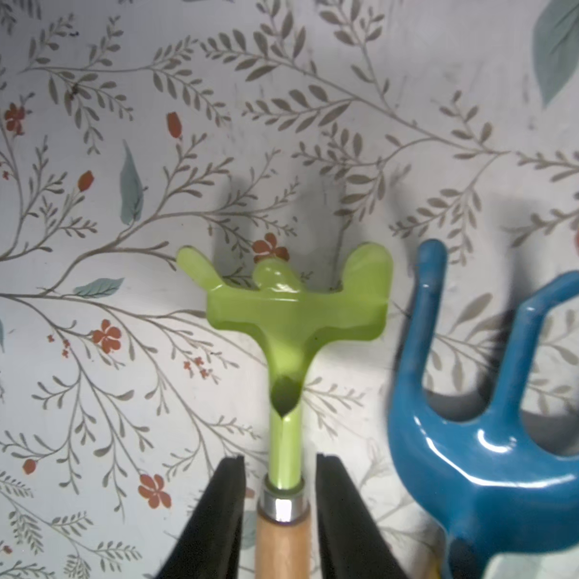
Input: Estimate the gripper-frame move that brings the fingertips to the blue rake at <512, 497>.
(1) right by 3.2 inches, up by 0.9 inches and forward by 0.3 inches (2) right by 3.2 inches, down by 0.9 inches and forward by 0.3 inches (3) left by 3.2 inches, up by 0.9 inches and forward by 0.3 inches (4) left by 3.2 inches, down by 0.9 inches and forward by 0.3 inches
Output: (2) right by 3.2 inches, down by 0.9 inches and forward by 0.3 inches
